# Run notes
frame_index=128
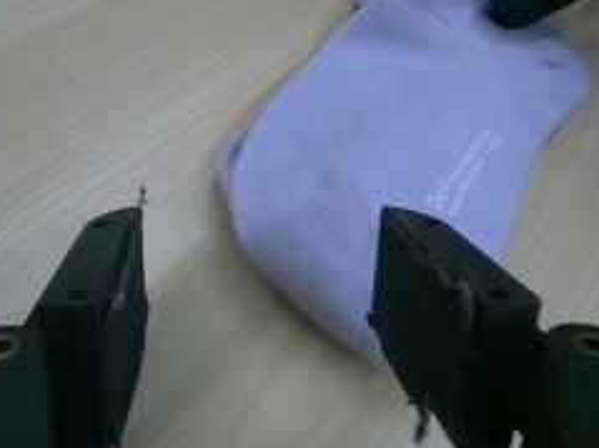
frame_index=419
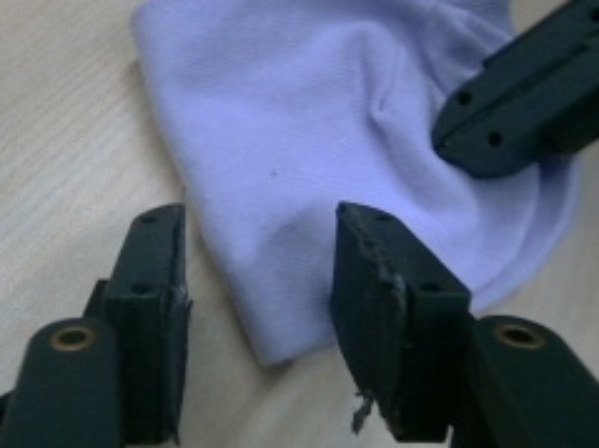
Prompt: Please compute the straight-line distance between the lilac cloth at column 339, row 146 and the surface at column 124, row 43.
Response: 6.3 cm

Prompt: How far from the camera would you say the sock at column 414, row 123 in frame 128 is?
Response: 18.3 cm

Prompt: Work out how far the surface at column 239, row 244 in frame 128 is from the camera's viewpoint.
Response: 14.4 cm

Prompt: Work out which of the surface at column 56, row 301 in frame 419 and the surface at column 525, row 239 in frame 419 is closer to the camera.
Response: the surface at column 56, row 301 in frame 419

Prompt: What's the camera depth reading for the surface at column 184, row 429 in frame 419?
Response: 10.1 cm

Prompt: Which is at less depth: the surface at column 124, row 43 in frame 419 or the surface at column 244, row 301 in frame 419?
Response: the surface at column 244, row 301 in frame 419

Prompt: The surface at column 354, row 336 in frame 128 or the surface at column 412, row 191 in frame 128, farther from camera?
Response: the surface at column 412, row 191 in frame 128

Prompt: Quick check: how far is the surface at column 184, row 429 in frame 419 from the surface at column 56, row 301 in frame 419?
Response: 3.5 cm

